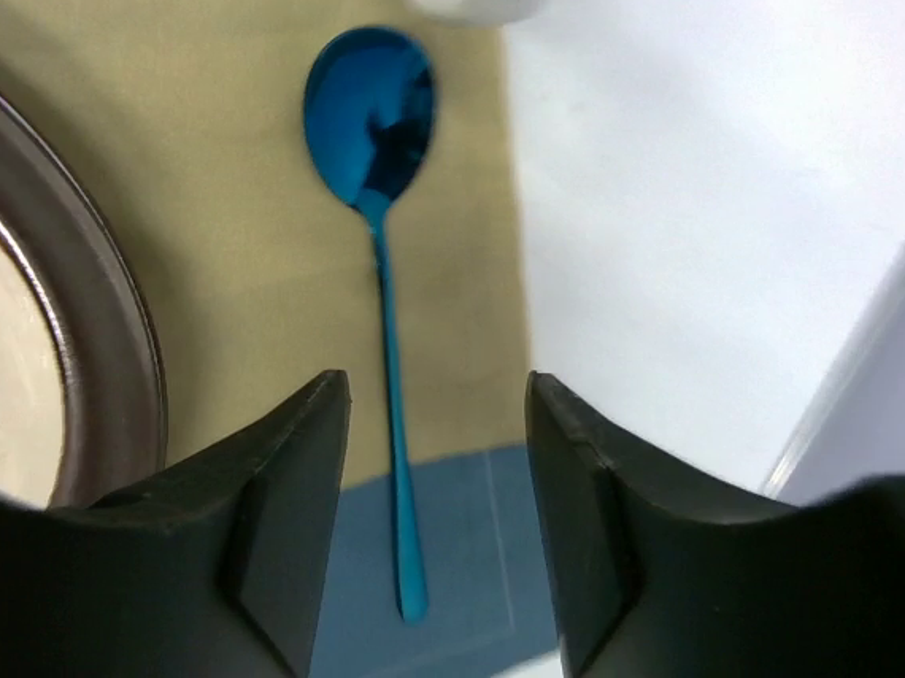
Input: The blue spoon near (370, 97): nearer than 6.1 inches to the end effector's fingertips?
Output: yep
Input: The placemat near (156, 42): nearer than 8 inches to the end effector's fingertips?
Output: yep
